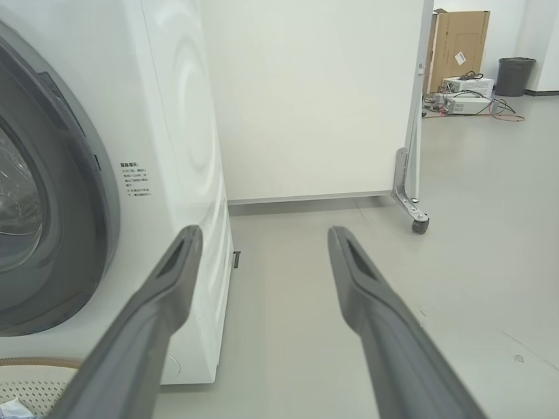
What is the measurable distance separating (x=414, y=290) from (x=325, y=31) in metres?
0.723

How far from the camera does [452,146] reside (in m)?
1.784

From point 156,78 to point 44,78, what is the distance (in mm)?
118

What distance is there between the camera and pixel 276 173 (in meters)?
1.090

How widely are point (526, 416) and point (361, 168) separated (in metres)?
0.768

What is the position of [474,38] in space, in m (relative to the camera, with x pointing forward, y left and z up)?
(2.776, -1.585, 1.391)

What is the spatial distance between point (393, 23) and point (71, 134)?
0.893m

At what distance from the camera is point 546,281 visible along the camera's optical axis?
2.712ft

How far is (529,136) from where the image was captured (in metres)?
1.846

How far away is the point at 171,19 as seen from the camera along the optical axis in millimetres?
456

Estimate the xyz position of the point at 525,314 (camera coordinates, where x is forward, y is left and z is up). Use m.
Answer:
(0.731, -0.548, -0.236)

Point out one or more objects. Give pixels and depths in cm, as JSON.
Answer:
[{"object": "bin", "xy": [515, 76], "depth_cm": 267.1}]

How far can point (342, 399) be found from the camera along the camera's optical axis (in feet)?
1.868

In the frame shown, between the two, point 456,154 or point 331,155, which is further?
point 456,154

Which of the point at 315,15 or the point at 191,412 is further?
the point at 315,15

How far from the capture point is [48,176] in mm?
342

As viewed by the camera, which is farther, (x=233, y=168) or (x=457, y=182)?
(x=457, y=182)

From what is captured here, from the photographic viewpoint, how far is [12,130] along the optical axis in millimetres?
323
